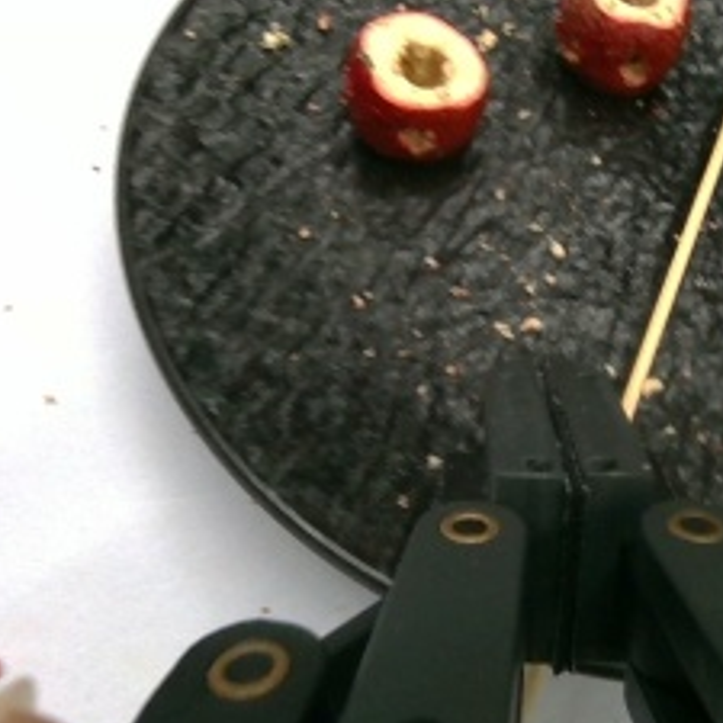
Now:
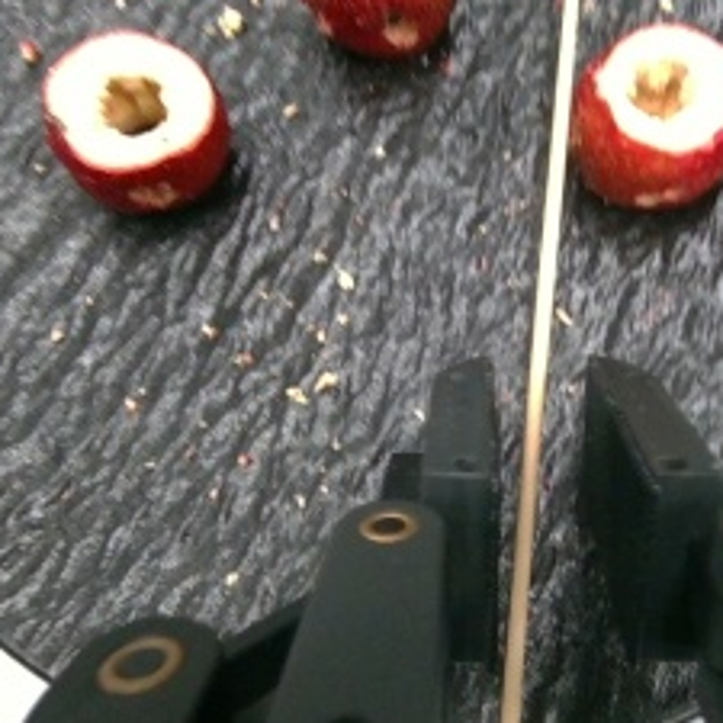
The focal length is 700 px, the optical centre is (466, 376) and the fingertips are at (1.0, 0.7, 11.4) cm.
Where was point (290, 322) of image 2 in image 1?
[504, 272]
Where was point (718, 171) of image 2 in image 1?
out of view
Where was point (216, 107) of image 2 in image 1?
[486, 85]
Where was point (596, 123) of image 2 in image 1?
out of view
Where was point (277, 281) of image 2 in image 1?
[496, 238]
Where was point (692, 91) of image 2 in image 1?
out of view
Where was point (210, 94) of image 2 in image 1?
[483, 74]
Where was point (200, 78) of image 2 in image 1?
[477, 61]
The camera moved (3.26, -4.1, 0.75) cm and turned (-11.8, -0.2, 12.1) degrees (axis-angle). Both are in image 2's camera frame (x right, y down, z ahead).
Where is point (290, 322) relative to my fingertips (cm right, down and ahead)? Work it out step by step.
In image 1: (504, 272)
Lens distortion: small
Corrected for the turn = (504, 272) rotated by (11.8, 0.2, -12.1) degrees = (469, 112)
Shift in y = 112 - 322 = -210 px
Pixels from centre = 112 - 376 = -264 px
Depth = (focal length × move down - pixels from centre × move ahead) / shift = (700 × (-4.1) - (-264) × 0.75) / (-210) = (-2870 - (-198)) / (-210) = -2672 / (-210) = 12.7 cm
Right of the camera = (x - centre x) × depth / focal length = (290 - 466) × 12.7 / 700 = -3.2 cm
Down from the camera = (y - centre y) × depth / focal length = (322 - 376) × 12.7 / 700 = -1.0 cm
From the fingertips = (right, down, depth) - fingertips = (-3.2, -1.0, 12.7) - (1.0, 0.7, 11.4) = (-4.2, -1.7, 1.3) cm
Is that point where the fingertips would close? no
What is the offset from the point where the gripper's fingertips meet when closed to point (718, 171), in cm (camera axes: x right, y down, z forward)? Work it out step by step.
In image 1: out of view, so can't triangulate
Depth by eye ≈ 12.2 cm
Right of the camera = (x - centre x) × depth / focal length = (718 - 466) × 12.2 / 700 = 4.4 cm
Down from the camera = (y - centre y) × depth / focal length = (171 - 376) × 12.2 / 700 = -3.6 cm
From the fingertips = (right, down, depth) - fingertips = (4.4, -3.6, 12.2) - (1.0, 0.7, 11.4) = (3.4, -4.3, 0.8) cm
Is that point where the fingertips would close? no
